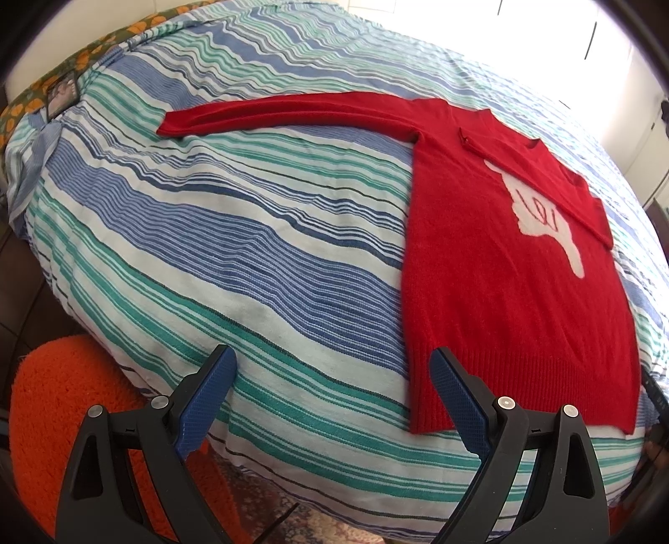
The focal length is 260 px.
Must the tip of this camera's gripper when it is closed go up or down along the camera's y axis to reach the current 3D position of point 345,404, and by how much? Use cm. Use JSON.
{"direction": "down", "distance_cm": 2.7}

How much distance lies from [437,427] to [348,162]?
22.1 centimetres

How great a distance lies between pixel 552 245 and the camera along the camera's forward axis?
19.7cm

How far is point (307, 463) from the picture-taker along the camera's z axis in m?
0.096

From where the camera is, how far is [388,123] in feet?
0.871

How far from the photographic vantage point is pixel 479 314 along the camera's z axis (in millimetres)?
147

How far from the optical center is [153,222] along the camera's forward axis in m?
0.161

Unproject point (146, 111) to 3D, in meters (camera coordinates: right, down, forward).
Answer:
(-0.272, -0.243, 0.242)

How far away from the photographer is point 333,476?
0.095m

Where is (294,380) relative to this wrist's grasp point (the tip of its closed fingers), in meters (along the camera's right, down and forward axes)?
(-0.018, 0.014, -0.016)

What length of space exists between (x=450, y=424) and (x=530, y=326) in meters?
0.096

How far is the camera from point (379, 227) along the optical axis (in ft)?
0.602

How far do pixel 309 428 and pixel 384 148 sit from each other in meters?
0.260

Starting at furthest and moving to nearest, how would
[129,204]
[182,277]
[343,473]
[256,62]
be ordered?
1. [256,62]
2. [129,204]
3. [182,277]
4. [343,473]

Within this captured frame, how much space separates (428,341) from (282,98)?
0.328 metres

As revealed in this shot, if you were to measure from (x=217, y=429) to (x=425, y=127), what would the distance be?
0.369 metres

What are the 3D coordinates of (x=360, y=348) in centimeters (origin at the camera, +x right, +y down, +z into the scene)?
(1.5, 3.8, 13.2)

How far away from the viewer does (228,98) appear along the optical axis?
0.289m

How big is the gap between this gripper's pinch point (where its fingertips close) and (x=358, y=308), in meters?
0.027

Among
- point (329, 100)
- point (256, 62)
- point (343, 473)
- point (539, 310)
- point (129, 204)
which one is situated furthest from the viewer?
point (256, 62)

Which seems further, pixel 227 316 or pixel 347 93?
pixel 347 93

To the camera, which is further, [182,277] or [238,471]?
[182,277]

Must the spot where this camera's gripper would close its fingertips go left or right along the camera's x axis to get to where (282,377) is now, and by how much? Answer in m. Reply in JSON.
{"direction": "left", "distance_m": 0.023}

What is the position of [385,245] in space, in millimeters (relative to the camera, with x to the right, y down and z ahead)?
(36, -22, 174)

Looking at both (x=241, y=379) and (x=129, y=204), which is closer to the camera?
(x=241, y=379)

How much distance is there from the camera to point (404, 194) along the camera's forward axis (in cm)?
20.8

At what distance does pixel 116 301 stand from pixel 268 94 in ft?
1.124
